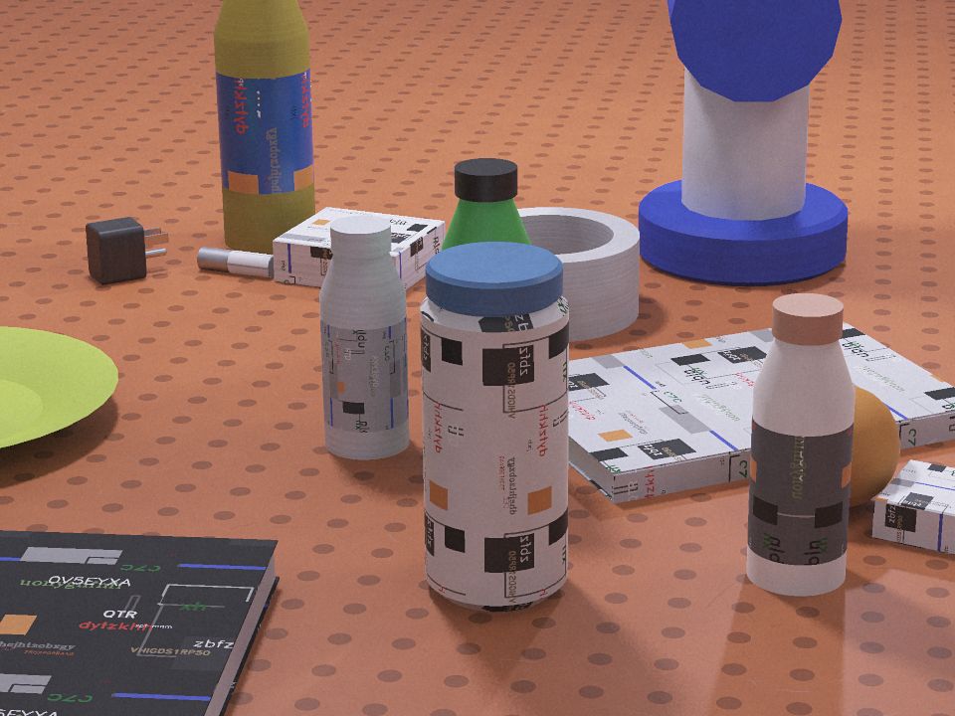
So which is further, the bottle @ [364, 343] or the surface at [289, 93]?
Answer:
the surface at [289, 93]
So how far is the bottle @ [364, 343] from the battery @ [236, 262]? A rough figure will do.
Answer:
0.3 metres
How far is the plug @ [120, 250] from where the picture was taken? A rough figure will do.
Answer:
1.4 metres
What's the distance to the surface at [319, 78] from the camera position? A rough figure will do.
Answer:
1.9 metres
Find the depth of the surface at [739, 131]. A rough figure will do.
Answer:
1.3 metres
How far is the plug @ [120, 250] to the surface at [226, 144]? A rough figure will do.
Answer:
0.1 metres
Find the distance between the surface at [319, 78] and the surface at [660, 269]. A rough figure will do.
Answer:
0.6 metres
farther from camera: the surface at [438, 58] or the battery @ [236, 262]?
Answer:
the surface at [438, 58]
